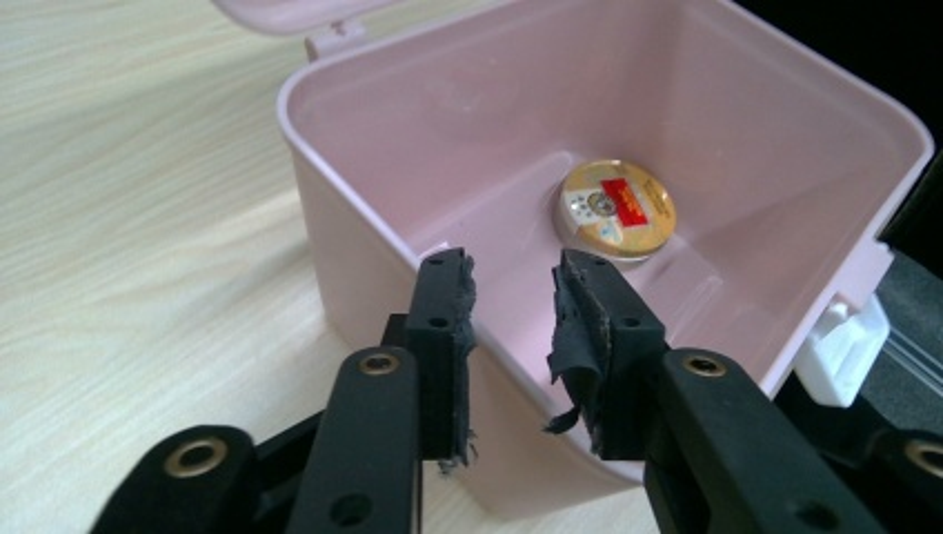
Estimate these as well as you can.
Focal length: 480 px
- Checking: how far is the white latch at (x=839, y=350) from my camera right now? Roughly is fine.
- 16 centimeters
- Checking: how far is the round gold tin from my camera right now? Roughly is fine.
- 28 centimeters
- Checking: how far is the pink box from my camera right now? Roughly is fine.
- 22 centimeters
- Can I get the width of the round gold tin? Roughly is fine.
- 7 centimeters
